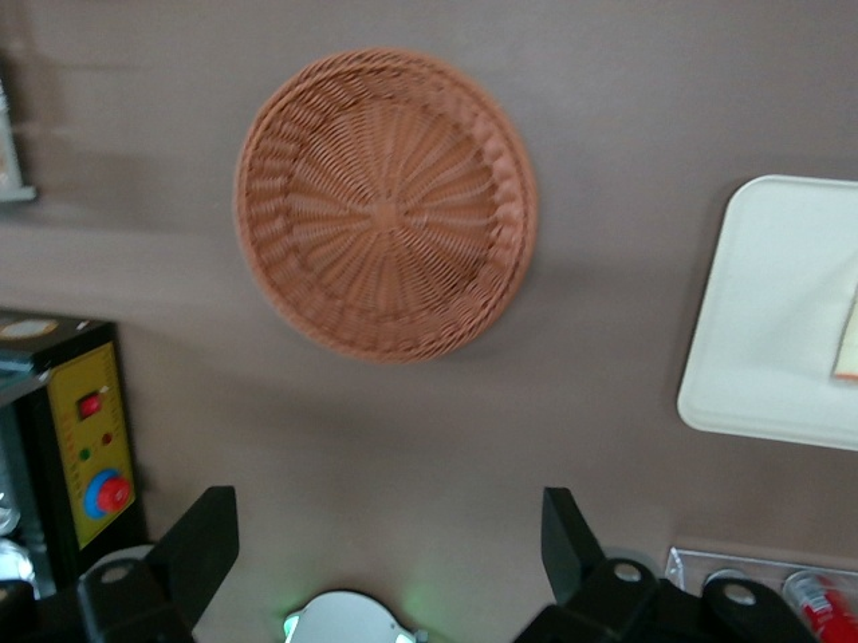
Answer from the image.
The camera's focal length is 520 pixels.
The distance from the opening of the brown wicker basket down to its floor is 4.5 centimetres.
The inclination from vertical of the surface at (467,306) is 41°.
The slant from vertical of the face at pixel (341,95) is 32°.
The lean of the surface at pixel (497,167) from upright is 37°.
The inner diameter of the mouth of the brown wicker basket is 27.7 centimetres.
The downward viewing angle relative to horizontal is 70°.
